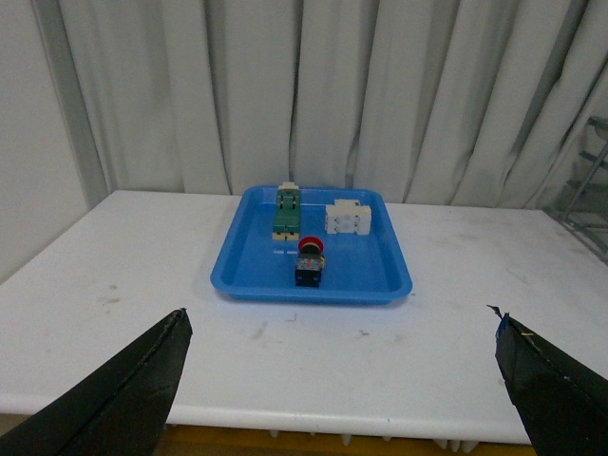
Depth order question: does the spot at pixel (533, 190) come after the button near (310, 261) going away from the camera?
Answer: yes
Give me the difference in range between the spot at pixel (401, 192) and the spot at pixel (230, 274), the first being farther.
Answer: approximately 21.9cm
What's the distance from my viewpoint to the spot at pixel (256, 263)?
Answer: approximately 56.1cm
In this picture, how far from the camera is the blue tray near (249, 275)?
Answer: approximately 53.6cm
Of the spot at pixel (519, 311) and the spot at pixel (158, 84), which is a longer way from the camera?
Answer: the spot at pixel (158, 84)
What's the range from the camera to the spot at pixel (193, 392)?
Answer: approximately 37.3cm
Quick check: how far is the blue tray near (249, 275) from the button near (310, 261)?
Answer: approximately 9.1cm
